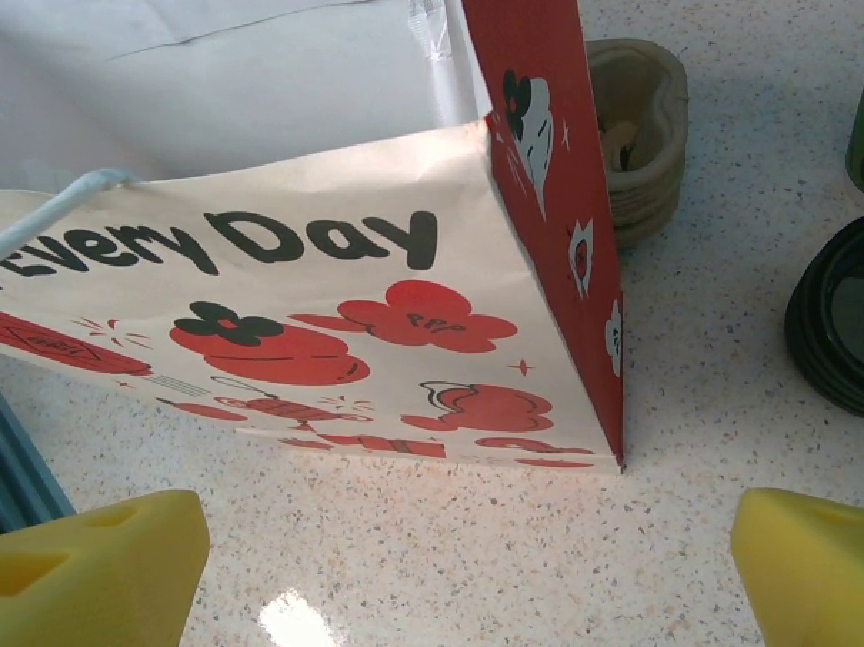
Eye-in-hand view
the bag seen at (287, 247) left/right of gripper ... left
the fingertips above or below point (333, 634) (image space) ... above
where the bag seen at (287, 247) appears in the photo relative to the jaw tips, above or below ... above
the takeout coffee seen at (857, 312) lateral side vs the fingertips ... right
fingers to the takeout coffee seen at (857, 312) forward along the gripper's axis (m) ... 0.159
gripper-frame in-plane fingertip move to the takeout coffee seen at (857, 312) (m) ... 0.180 right; 0.040 down
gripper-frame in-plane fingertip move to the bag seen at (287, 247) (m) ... 0.033 left; 0.037 up
